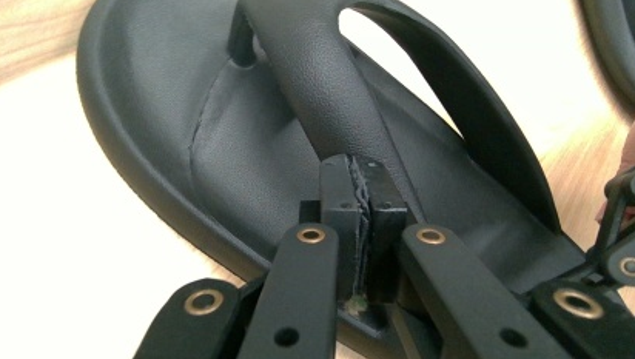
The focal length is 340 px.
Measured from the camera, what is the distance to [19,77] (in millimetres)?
128

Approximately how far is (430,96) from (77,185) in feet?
0.582

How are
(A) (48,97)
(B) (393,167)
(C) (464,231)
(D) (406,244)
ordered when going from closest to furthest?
(D) (406,244) < (B) (393,167) < (A) (48,97) < (C) (464,231)

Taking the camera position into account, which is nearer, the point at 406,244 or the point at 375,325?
the point at 406,244

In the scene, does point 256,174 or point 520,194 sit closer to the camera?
point 256,174

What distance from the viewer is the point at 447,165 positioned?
0.180 metres

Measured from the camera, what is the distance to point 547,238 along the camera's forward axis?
0.587ft

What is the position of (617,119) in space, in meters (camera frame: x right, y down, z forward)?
(0.218, -0.044, 0.243)

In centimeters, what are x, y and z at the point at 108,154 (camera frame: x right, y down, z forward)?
(-7.5, -0.9, 11.9)

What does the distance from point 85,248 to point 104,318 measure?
25mm

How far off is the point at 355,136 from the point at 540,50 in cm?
21.5

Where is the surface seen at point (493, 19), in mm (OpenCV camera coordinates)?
(123, -112, 231)

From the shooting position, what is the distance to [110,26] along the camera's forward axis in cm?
12.9

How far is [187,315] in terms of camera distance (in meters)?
0.056

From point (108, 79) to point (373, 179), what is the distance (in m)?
0.100

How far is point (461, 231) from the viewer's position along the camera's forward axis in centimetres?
16.8

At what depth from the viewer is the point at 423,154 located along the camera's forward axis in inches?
7.03

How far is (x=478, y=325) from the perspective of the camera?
0.051 metres

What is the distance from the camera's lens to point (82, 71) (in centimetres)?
12.2

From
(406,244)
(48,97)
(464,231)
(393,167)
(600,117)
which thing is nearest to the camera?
(406,244)

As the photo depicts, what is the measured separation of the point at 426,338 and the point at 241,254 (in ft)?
0.222

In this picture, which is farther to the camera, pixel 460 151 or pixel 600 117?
pixel 600 117

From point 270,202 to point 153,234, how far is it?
4.6 cm
